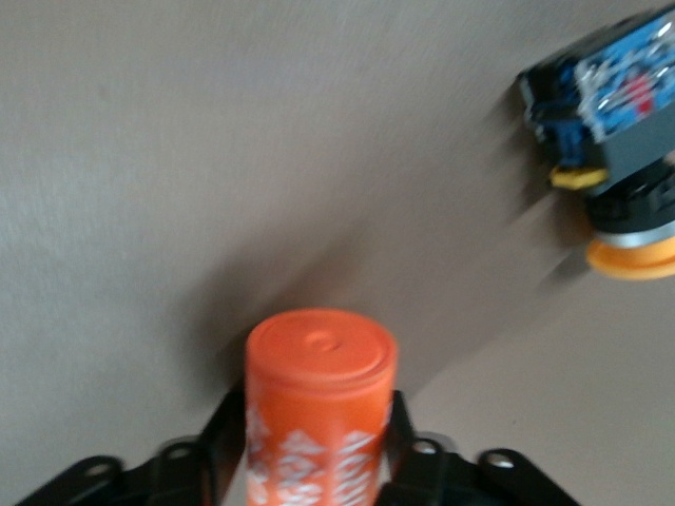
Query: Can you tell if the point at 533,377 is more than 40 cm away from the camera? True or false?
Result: false
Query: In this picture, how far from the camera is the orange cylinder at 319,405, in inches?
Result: Somewhere near 4.3 in.
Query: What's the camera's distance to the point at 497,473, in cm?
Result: Looks like 10.1 cm.
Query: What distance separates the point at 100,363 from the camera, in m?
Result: The depth is 0.135 m.
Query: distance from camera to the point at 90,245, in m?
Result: Somewhere near 0.122 m.
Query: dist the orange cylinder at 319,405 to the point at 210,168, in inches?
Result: Approximately 3.0 in.
